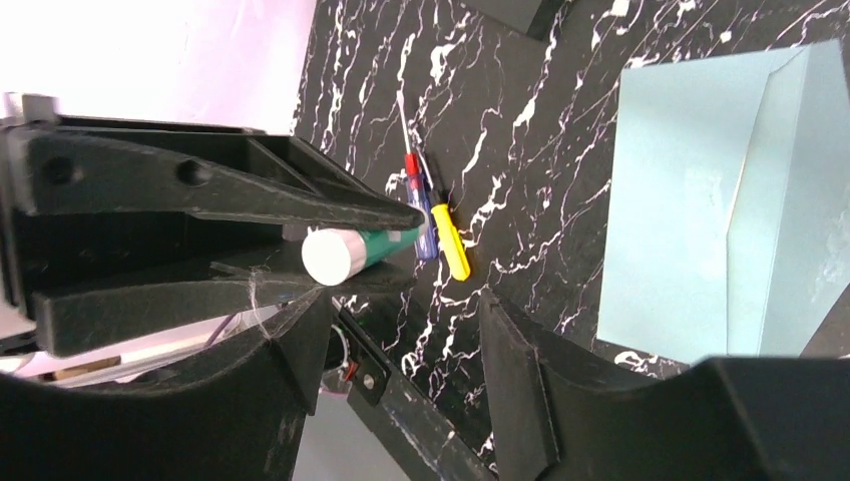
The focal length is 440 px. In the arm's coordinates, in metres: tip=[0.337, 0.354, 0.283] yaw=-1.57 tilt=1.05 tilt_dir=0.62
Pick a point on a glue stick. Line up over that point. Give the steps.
Glue stick: at (341, 251)
Where the gripper would land: (652, 245)
Error right in the picture ≈ -0.017 m
Error up in the picture ≈ 0.016 m
Picture right, in the arm's axes = (cos(yaw), sin(yaw)) = (cos(-1.57), sin(-1.57)) = (0.001, -1.000)
Picture up, in the arm's axes = (-sin(yaw), cos(yaw)) = (1.000, 0.001)
Move = error right × picture right + error up × picture up = -0.017 × (0.001, -1.000) + 0.016 × (1.000, 0.001) = (0.016, 0.017) m
Target = tip + move = (0.337, 0.354) + (0.016, 0.017) = (0.353, 0.371) m
Length of the move = √(0.016² + 0.017²) = 0.023 m
Lined up before moving (within 0.02 m)? 0.023 ≥ 0.02, so no
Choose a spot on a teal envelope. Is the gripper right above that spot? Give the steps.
Teal envelope: at (727, 271)
Where the gripper would land: (652, 245)
Error right in the picture ≈ 0.050 m
Error up in the picture ≈ -0.014 m
Picture right, in the arm's axes = (cos(yaw), sin(yaw)) = (cos(-1.57), sin(-1.57)) = (0.001, -1.000)
Picture up, in the arm's axes = (-sin(yaw), cos(yaw)) = (1.000, 0.001)
Move = error right × picture right + error up × picture up = 0.050 × (0.001, -1.000) + (-0.014) × (1.000, 0.001) = (-0.014, -0.050) m
Target = tip + move = (0.337, 0.354) + (-0.014, -0.050) = (0.323, 0.304) m
Length of the move = √((-0.014)² + (-0.050)²) = 0.052 m
Lined up (within 0.02 m)? 0.052 ≥ 0.02, so no
